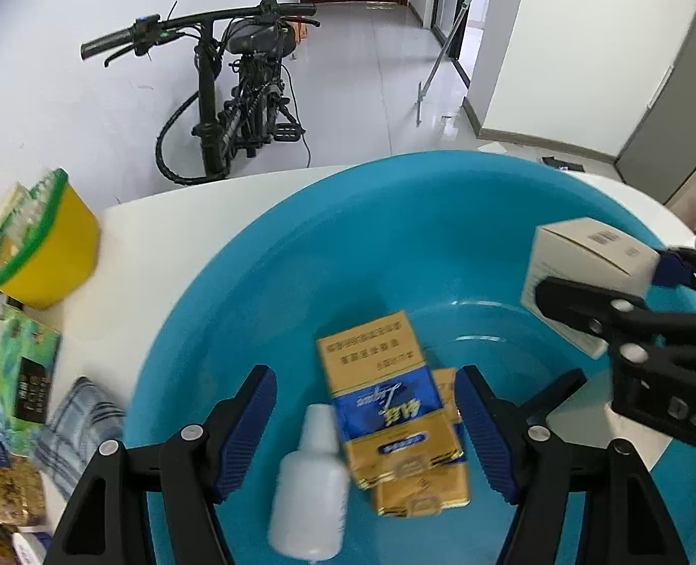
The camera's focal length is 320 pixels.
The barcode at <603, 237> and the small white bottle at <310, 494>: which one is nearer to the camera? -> The barcode.
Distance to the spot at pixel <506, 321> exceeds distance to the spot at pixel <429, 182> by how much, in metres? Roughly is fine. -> 0.05 m.
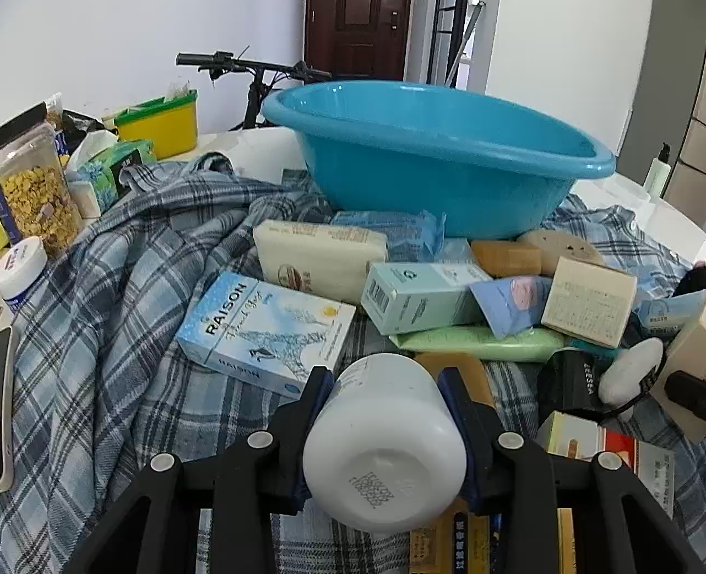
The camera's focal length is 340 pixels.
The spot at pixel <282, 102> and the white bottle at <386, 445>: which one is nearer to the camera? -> The white bottle at <386, 445>.
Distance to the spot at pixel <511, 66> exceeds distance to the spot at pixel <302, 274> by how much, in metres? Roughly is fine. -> 1.10 m.
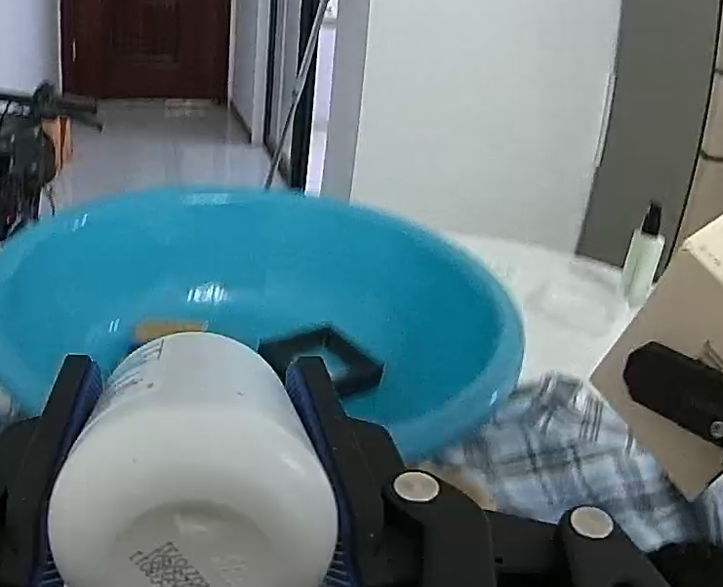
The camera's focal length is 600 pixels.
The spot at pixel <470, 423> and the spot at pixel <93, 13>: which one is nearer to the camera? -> The spot at pixel <470, 423>.
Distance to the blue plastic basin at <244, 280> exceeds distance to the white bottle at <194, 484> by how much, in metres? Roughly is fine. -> 0.44 m.
